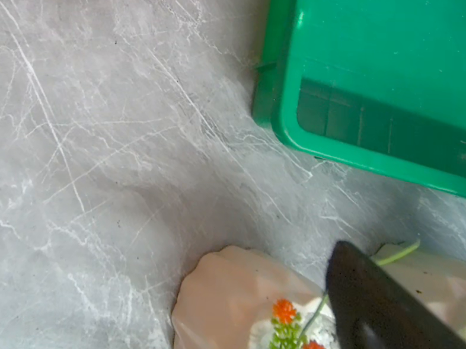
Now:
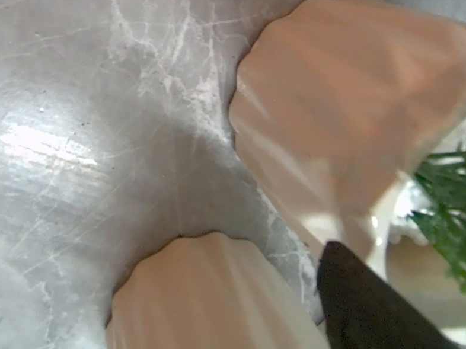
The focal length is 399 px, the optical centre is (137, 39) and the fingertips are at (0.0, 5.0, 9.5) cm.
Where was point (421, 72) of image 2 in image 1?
[242, 314]
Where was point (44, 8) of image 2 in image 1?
[40, 310]
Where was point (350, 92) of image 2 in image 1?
[215, 331]
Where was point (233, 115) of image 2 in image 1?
out of view
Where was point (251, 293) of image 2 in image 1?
out of view
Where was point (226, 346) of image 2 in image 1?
out of view
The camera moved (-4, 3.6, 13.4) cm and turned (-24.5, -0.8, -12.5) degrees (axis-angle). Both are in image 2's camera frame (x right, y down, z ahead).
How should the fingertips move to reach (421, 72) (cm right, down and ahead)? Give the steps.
Match in image 1: (242, 314)
Lens distortion: small
Without the rotation = (242, 314) rotated by (24.5, 0.8, 12.5) degrees = (195, 124)
Parallax in x = 195 - 421 = -226 px
Pixels from centre = 195 - 137 = 58 px
Depth = (focal length * move right - pixels from centre * move ahead) / parallax = (399 * (-4) - 58 * 13.4) / (-226) = (-1596 - 777.2) / (-226) = -2373.2 / (-226) = 10.5 cm
Right of the camera = (x - centre x) * depth / focal length = (421 - 137) * 10.5 / 399 = 7.5 cm
Down from the camera = (y - centre y) * depth / focal length = (72 - 39) * 10.5 / 399 = 0.9 cm
Offset = (right, down, depth) - fingertips = (7.5, 0.9, 10.5) - (0.0, 5.0, 9.5) = (7.5, -4.1, 1.0) cm
Between the fingers? no
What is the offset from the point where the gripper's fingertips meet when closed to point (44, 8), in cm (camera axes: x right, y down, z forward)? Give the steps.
Match in image 1: (40, 310)
Lens distortion: small, but non-square pixels can throw off triangulation
Depth: about 15.0 cm
Right of the camera = (x - centre x) * depth / focal length = (44 - 137) * 15.0 / 399 = -3.5 cm
Down from the camera = (y - centre y) * depth / focal length = (8 - 39) * 15.0 / 399 = -1.2 cm
Offset = (right, down, depth) - fingertips = (-3.5, -1.2, 15.0) - (0.0, 5.0, 9.5) = (-3.5, -6.2, 5.5) cm
Between the fingers? no
